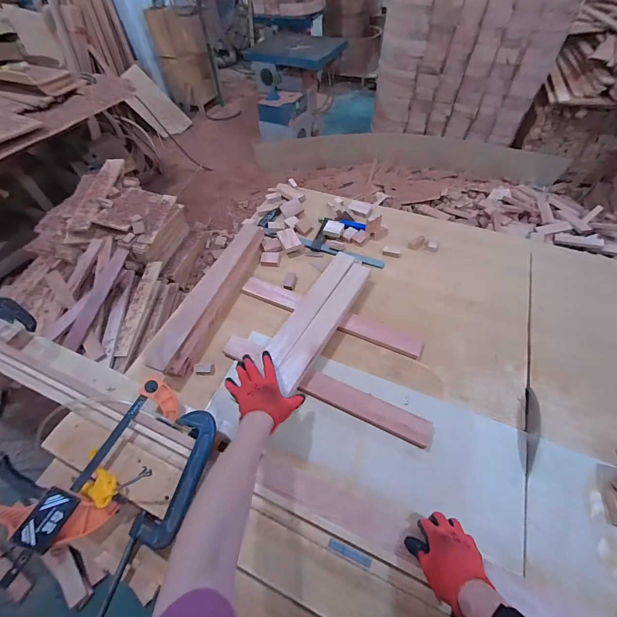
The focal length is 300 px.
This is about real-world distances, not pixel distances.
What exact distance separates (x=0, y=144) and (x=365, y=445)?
2.265 metres

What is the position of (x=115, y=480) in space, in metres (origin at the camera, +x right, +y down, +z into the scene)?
(-0.367, 0.328, 0.579)

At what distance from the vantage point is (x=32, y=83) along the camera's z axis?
5.831 ft

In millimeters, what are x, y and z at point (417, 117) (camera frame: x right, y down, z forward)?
(865, -1516, 2406)

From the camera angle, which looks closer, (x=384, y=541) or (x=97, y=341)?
(x=384, y=541)

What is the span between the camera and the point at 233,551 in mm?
371

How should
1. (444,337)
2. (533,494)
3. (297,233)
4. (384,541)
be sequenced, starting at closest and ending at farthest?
(384,541)
(533,494)
(444,337)
(297,233)

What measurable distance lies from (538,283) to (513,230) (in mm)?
796

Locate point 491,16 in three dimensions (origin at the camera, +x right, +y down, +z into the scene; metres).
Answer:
(1.117, -1.779, 1.853)

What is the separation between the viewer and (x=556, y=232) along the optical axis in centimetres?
158.5

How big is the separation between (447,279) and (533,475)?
1.761ft

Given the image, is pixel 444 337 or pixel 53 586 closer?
pixel 444 337

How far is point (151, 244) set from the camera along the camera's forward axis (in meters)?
1.534

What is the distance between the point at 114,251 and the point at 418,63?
2.368 meters

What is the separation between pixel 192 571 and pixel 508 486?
0.626 meters

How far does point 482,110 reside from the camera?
2225 millimetres

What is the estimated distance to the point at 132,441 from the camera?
659mm

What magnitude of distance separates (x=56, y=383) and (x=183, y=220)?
4.089 ft

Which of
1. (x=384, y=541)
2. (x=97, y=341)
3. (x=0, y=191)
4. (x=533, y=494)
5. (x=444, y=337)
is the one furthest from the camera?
(x=0, y=191)

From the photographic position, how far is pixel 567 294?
0.877 m

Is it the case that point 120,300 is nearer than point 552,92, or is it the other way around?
point 120,300

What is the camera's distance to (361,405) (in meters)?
0.716

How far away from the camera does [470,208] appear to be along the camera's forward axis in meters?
1.776
